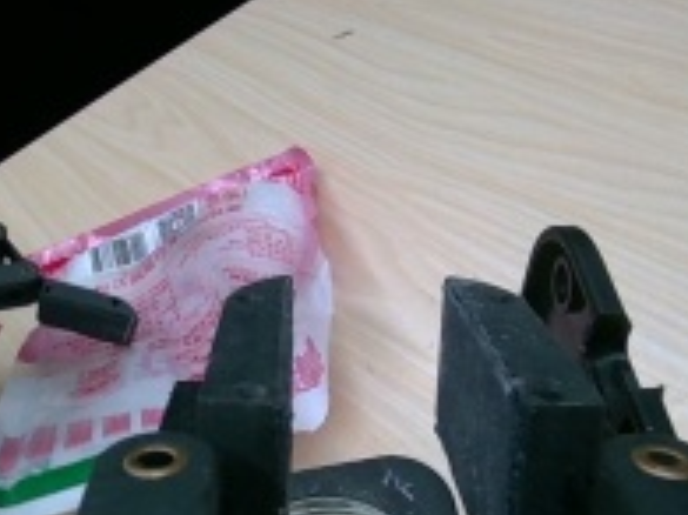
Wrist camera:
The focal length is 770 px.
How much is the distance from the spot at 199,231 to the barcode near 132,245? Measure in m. 0.041 m
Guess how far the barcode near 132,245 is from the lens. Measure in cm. 38.3 cm
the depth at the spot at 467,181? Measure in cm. 38.7 cm
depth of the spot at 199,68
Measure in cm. 53.2 cm
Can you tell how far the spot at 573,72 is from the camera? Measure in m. 0.429 m
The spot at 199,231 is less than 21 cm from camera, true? no
